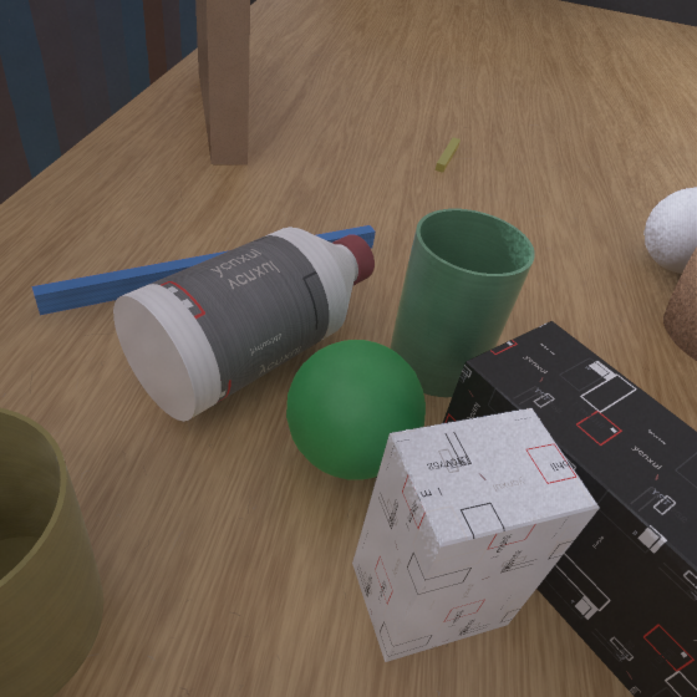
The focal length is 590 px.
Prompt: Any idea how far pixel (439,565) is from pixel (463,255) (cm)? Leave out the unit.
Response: 20.8

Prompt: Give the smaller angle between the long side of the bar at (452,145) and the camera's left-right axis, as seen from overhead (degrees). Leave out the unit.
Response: 69

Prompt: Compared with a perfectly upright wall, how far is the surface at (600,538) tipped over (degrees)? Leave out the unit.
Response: 0

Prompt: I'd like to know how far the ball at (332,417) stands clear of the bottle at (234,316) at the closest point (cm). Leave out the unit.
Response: 1.9

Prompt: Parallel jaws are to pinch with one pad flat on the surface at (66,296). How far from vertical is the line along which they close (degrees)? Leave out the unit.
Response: 89

